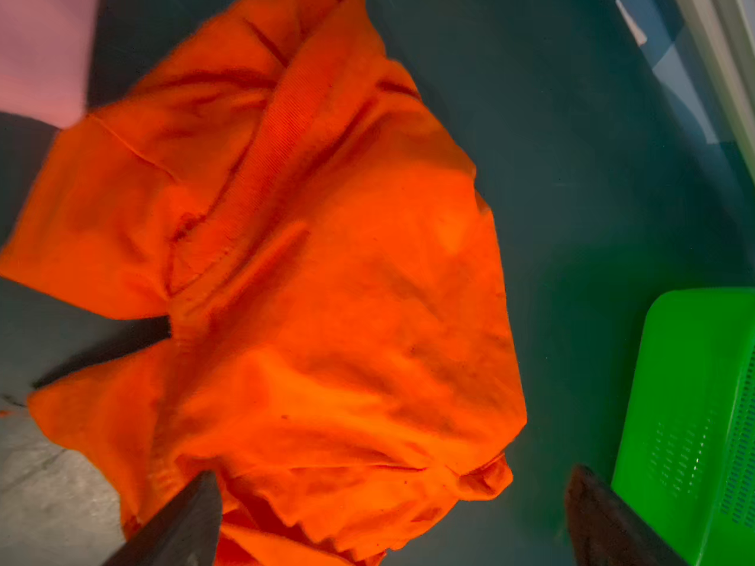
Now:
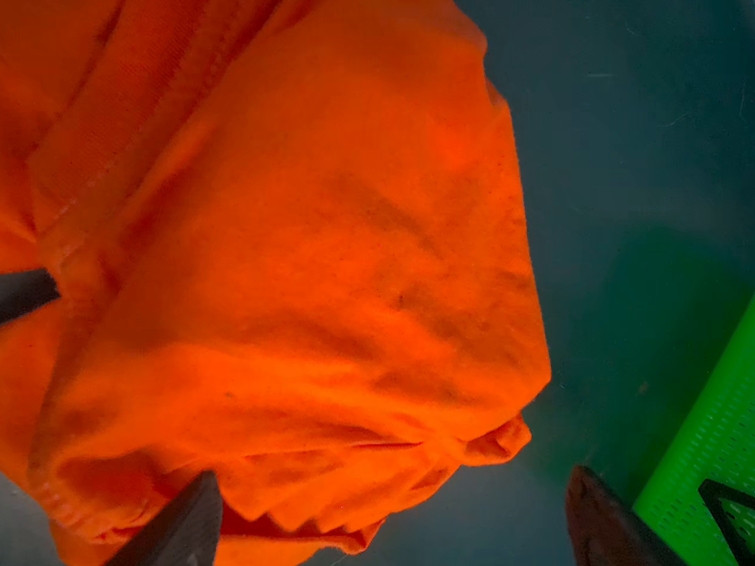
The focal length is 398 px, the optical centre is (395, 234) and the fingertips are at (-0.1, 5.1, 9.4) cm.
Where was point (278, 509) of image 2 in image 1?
[308, 521]
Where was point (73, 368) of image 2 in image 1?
[191, 386]
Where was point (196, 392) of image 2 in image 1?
[263, 412]
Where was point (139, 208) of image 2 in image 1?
[245, 278]
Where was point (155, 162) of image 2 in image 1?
[259, 248]
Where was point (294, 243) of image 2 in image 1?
[343, 305]
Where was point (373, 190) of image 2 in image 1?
[396, 269]
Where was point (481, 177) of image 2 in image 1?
[471, 262]
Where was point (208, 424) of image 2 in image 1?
[267, 440]
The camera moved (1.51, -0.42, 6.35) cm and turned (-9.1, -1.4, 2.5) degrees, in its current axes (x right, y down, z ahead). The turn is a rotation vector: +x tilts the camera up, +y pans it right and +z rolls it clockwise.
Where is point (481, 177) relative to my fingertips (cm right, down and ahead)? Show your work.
Same point in image 1: (471, 262)
Lens distortion: small, but non-square pixels can throw off triangulation
Depth by eye: about 15.5 cm
Right of the camera = (x - centre x) * depth / focal length = (481 - 395) * 15.5 / 398 = 3.3 cm
Down from the camera = (y - centre y) * depth / focal length = (177 - 234) * 15.5 / 398 = -2.2 cm
From the fingertips = (right, down, depth) - fingertips = (3.3, -2.2, 15.5) - (-0.1, 5.1, 9.4) = (3.4, -7.3, 6.1) cm
Between the fingers? no
